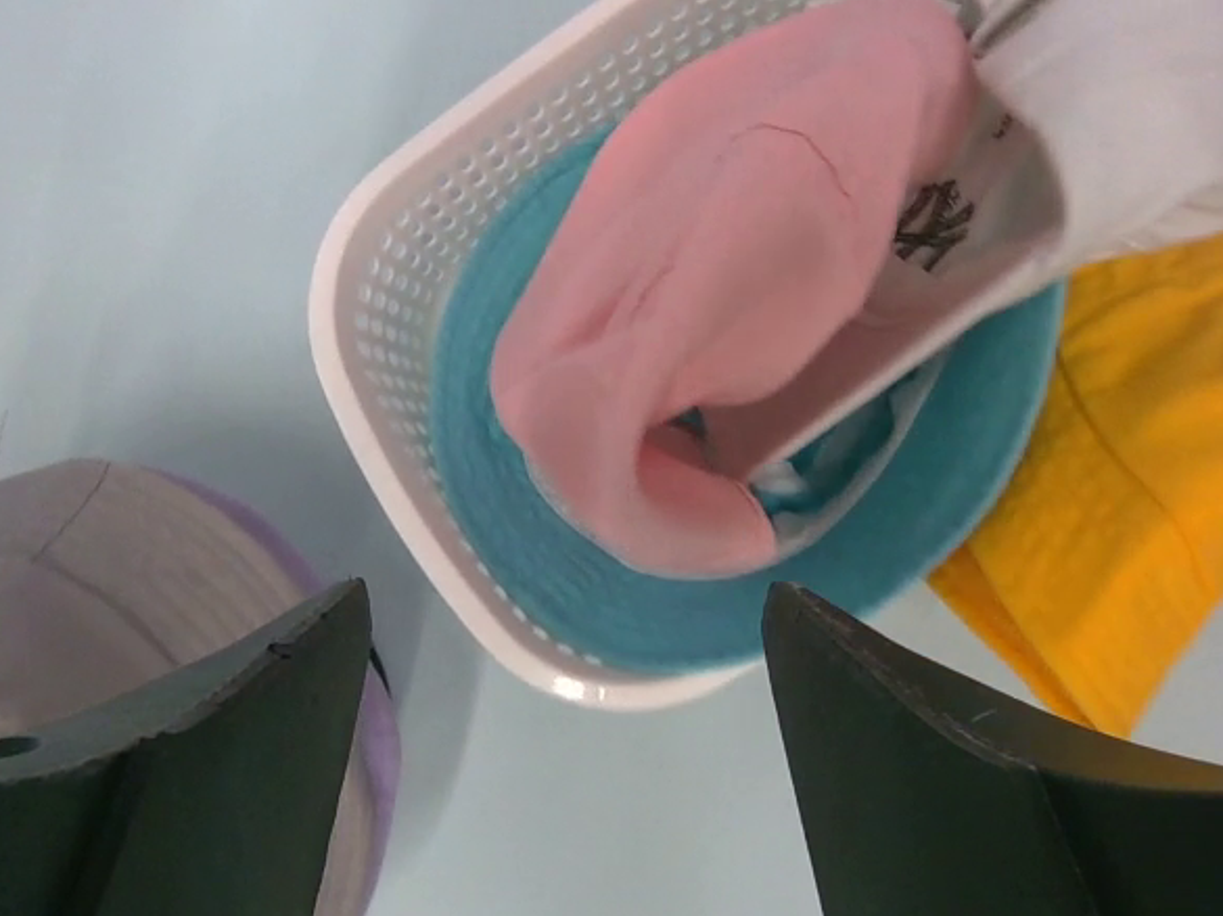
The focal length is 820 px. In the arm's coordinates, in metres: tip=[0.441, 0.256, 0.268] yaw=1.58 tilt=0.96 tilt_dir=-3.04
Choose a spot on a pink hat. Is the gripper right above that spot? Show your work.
Pink hat: pixel (722, 241)
Where the gripper would land: (638, 573)
Gap right in the image ≈ 0.032 m
Gap up in the image ≈ 0.081 m
Image right, in the arm's axes = (cos(yaw), sin(yaw)) = (cos(1.58), sin(1.58)) = (-0.009, 1.000)
Image up, in the arm's axes = (-sin(yaw), cos(yaw)) = (-1.000, -0.009)
Move = gap right × image right + gap up × image up = 0.032 × (-0.009, 1.000) + 0.081 × (-1.000, -0.009) = (-0.081, 0.031) m
Goal = tip + move = (0.441, 0.256) + (-0.081, 0.031) = (0.360, 0.287) m
Distance to move = √((-0.081)² + 0.031²) = 0.087 m
Lined up (within 0.02 m)? 0.087 ≥ 0.02, so no
